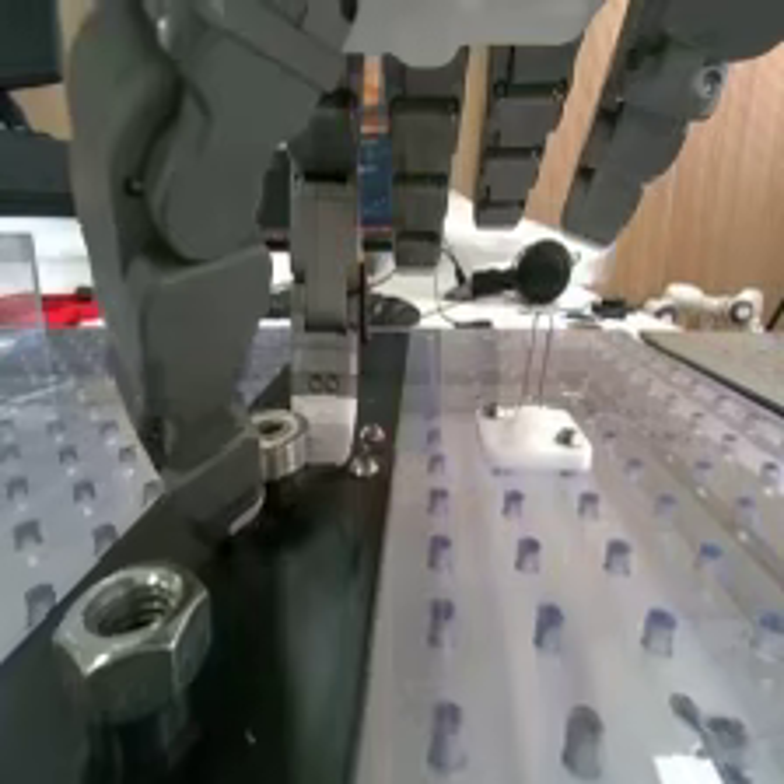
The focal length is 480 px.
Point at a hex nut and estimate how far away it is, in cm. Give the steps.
Location: (134, 642)
Endpoints: (109, 579), (170, 702)
Span in pixels = sqrt((170 - 109)^2 + (702 - 579)^2) = 137 px
Physical span ≈ 2.0 cm
Distance from the camera = focal length * physical span / span in pixels = 480 * 2.0 / 137 = 7.0 cm
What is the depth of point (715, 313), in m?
2.308
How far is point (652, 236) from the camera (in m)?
2.462
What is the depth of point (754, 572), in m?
0.126
